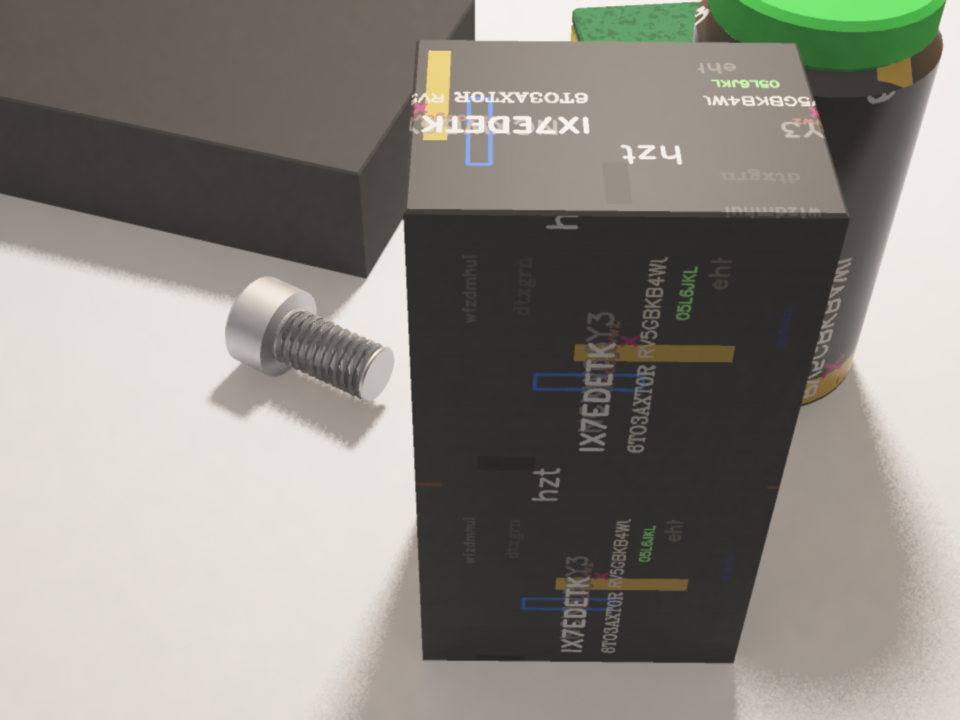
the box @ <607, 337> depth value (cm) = 28.3
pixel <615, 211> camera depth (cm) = 26.0
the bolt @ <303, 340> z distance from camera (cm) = 43.4
